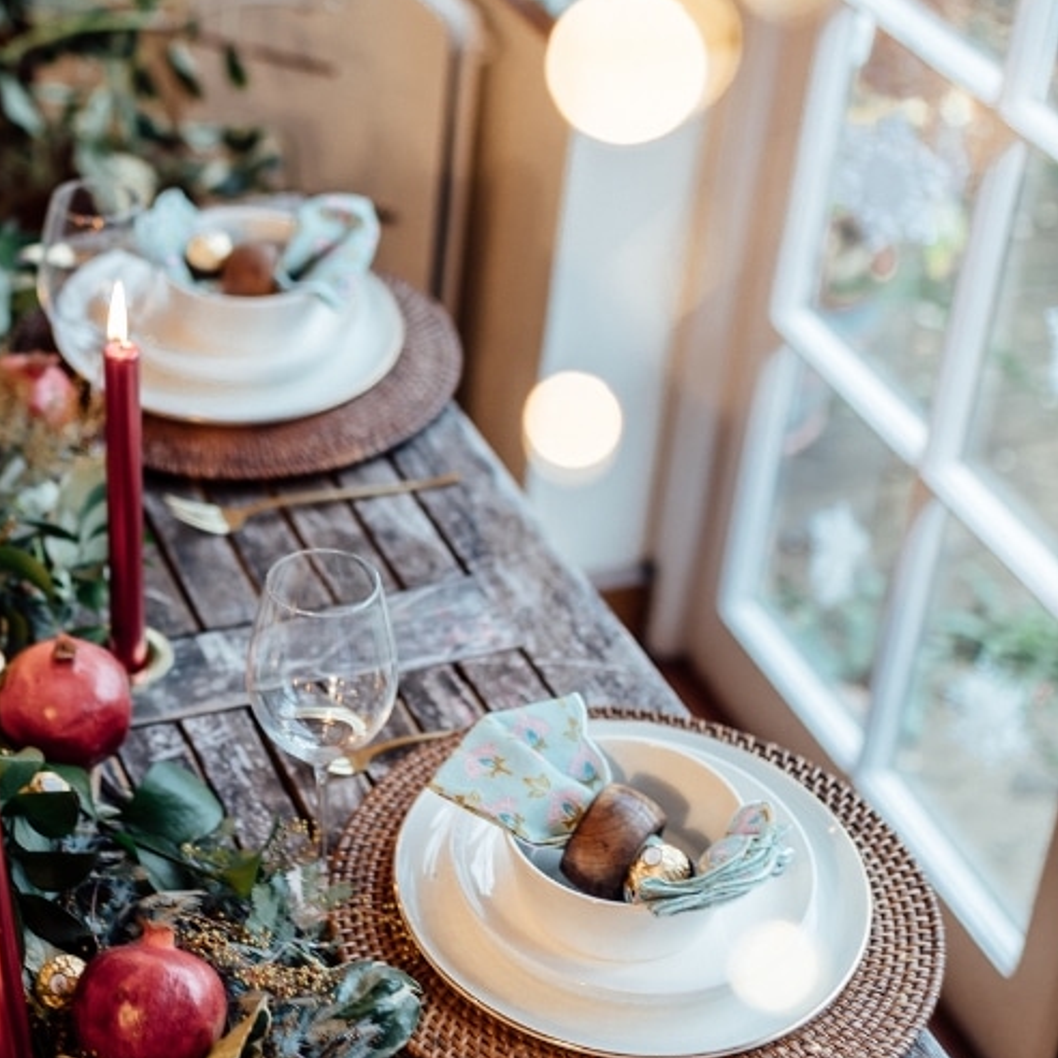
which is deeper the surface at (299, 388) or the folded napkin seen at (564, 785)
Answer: surface at (299, 388)
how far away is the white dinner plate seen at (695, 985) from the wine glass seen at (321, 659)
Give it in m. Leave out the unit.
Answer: 0.29
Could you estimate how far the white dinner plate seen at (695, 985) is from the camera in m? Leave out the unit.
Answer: 2.07
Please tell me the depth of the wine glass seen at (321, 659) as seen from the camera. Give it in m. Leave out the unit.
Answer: 2.10
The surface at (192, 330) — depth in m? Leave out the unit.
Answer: 2.65
